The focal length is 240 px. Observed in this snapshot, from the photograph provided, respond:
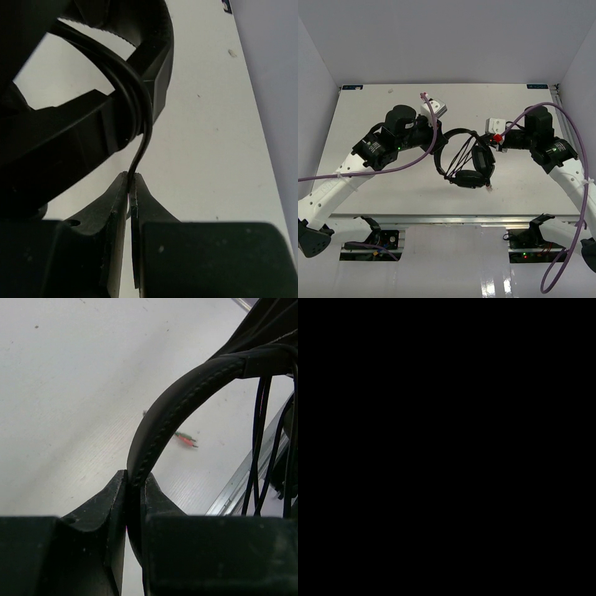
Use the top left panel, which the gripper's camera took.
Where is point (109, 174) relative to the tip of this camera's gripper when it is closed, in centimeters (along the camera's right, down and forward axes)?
(-5.9, 2.7, 28.2)

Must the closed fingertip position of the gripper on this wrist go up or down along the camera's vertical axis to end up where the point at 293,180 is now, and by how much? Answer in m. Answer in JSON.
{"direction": "down", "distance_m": 0.059}

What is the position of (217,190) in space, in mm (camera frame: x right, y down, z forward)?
(149, 92, 535)

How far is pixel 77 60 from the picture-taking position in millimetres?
467

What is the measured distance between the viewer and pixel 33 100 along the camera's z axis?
1.330ft

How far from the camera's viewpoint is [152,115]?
0.082m

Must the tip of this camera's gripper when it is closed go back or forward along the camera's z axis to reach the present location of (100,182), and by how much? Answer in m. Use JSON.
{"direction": "forward", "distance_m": 0.270}

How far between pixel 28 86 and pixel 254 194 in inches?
21.20

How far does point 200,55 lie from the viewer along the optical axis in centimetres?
63.8

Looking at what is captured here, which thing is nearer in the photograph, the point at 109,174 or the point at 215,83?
the point at 109,174

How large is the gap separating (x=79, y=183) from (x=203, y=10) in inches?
24.02

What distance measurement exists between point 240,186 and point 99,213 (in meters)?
0.542

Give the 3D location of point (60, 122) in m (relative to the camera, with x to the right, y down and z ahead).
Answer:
(-0.023, -0.007, 0.062)

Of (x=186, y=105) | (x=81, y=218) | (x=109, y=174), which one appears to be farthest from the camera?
(x=186, y=105)

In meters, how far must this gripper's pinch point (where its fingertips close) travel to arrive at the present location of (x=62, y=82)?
0.354

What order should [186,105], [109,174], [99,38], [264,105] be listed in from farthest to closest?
[264,105], [186,105], [99,38], [109,174]

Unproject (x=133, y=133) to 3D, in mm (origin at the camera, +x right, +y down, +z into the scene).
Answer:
(-5, -5, 81)

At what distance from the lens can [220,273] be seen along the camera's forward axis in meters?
0.031

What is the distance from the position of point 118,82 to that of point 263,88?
0.713 meters

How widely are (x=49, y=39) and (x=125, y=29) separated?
37.8 centimetres

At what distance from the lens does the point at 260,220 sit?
1.874 ft

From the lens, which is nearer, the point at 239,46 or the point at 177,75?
the point at 177,75

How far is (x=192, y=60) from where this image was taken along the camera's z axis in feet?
2.034

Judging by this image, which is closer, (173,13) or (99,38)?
(99,38)

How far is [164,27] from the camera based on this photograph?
11.0 centimetres

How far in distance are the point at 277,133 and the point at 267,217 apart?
0.724 feet

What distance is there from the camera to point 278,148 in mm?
644
